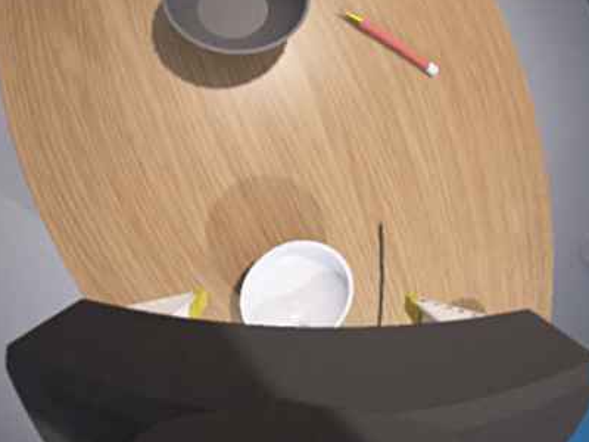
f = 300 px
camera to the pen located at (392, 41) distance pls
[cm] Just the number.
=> 24.8
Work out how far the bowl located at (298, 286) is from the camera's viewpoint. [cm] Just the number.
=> 26.4
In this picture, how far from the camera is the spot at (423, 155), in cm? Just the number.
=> 28.9
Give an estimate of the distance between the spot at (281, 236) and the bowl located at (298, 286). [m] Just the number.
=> 0.048
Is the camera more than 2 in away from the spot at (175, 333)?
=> Yes
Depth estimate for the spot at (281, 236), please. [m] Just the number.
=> 0.256
